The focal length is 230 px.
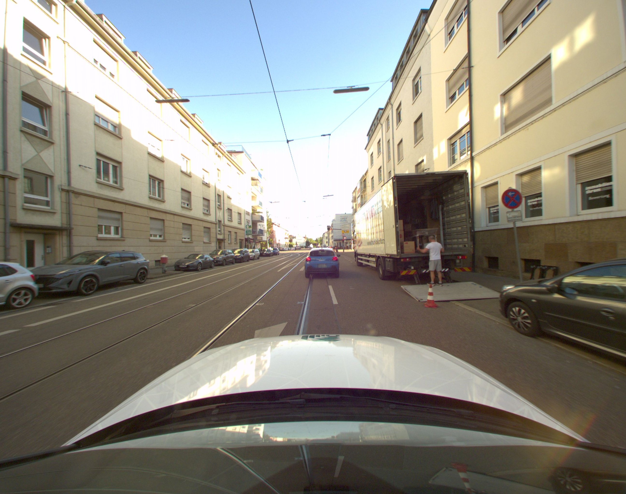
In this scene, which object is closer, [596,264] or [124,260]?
[596,264]

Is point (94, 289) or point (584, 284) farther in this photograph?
point (94, 289)

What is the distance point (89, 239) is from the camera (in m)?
12.9

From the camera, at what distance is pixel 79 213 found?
490 inches

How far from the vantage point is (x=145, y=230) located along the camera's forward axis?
56.2 ft

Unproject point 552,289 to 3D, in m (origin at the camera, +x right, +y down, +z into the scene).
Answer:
(3.48, 0.64, 3.47)

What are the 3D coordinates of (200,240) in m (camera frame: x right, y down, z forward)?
(-12.55, -0.57, 25.17)

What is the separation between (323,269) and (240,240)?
3137 cm

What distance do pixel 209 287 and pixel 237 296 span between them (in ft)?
8.92

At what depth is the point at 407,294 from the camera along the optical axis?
764 centimetres

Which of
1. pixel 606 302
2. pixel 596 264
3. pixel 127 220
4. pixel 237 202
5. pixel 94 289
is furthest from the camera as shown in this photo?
pixel 237 202

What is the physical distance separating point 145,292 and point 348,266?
12.6 m

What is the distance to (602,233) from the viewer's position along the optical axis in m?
6.03

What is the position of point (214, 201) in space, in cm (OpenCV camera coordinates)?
(-1267, -540, 2875)

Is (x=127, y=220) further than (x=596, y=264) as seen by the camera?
Yes

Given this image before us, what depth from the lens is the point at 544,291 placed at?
11.7 feet

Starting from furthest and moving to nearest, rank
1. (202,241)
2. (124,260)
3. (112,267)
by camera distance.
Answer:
1. (202,241)
2. (124,260)
3. (112,267)

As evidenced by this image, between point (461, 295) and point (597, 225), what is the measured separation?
376cm

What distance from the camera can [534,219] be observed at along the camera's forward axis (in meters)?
8.20

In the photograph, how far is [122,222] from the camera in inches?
597

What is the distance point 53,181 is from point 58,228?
2.36 m

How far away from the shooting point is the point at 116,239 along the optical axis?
47.8 ft

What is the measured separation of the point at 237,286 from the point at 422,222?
29.8ft
